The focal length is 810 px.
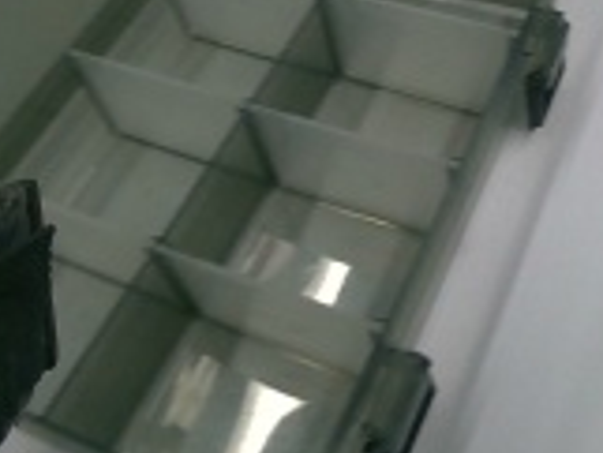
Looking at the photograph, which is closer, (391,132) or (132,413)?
(132,413)

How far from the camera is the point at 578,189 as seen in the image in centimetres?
24.0

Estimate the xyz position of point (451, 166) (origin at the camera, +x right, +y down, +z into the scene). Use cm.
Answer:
(3.8, -1.5, 20.2)

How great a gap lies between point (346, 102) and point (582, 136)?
0.254 feet

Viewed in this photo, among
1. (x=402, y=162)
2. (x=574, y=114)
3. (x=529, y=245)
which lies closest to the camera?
(x=402, y=162)

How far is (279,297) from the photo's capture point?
19.7 centimetres

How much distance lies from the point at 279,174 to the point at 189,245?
0.137 feet

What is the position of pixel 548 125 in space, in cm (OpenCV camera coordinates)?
(8.0, -3.2, 25.4)

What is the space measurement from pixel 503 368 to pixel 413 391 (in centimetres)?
4.0

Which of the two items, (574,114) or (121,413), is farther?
(574,114)

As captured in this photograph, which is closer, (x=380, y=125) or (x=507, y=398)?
(x=507, y=398)

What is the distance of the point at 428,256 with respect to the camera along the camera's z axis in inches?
7.65

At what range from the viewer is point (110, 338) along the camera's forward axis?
0.201 metres

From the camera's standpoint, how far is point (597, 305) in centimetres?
22.0

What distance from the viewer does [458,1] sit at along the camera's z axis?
28.3cm

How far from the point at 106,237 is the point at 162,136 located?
0.176 ft

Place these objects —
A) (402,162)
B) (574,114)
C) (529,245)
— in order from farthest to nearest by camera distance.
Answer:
(574,114), (529,245), (402,162)

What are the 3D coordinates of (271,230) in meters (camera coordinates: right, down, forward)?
(-0.008, 0.001, 0.248)

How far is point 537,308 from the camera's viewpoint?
22.3cm

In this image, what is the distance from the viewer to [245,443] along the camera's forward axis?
0.713 feet

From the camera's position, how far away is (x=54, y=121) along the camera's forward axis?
265 mm

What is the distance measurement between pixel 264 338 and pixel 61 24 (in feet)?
0.516
